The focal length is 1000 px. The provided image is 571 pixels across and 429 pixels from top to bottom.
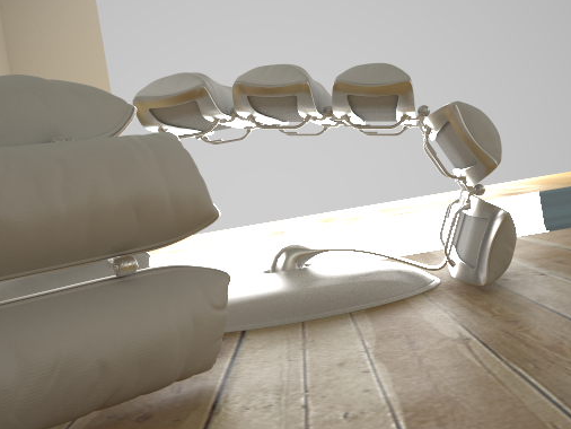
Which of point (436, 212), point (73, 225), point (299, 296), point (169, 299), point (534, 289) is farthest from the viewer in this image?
point (436, 212)

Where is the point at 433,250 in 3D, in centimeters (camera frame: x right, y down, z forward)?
(37, 9, 252)

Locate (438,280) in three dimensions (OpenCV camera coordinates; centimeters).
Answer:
(27, 12, 181)

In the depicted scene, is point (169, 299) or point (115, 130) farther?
point (115, 130)

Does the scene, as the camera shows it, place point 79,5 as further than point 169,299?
Yes

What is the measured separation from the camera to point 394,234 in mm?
3452

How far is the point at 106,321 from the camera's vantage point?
101 centimetres

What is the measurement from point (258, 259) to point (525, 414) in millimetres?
2554

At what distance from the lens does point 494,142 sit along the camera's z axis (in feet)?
5.07

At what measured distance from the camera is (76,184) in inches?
39.1

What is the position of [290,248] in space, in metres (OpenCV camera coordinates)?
(0.01, 0.06, 1.83)

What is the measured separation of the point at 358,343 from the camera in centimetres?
129

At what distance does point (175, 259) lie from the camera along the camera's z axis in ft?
14.2

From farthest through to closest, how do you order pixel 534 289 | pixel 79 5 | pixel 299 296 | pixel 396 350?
pixel 79 5 > pixel 299 296 > pixel 534 289 > pixel 396 350

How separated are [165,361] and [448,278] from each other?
0.90 metres

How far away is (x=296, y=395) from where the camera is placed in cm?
103

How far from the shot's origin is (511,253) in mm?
1564

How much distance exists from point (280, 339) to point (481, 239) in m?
0.36

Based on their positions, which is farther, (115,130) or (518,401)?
(115,130)

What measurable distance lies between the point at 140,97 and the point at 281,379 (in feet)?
2.09

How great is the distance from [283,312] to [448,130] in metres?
0.39

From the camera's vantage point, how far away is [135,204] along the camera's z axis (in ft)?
3.45

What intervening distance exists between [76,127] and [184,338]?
11.1 inches
